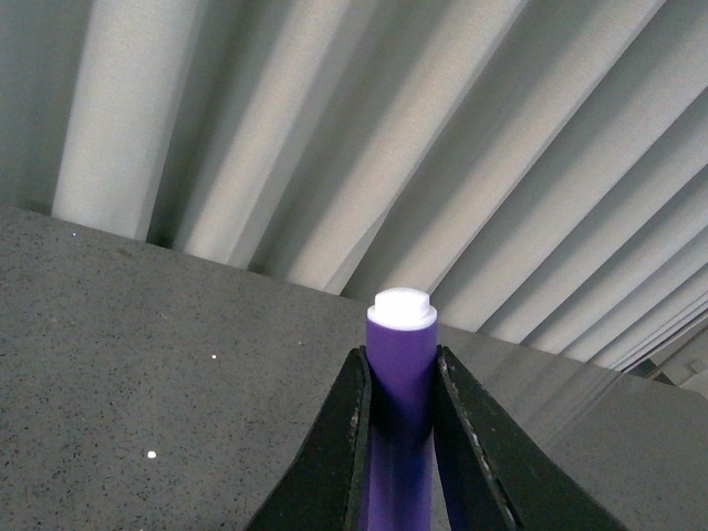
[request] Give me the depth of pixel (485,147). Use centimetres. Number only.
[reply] 50.1
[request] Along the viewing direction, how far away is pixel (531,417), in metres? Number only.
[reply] 0.570
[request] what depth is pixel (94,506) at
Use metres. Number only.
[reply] 0.251
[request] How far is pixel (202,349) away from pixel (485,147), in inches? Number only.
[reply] 14.5
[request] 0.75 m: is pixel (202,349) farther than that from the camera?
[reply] no
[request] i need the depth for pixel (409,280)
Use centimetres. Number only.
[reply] 58.7
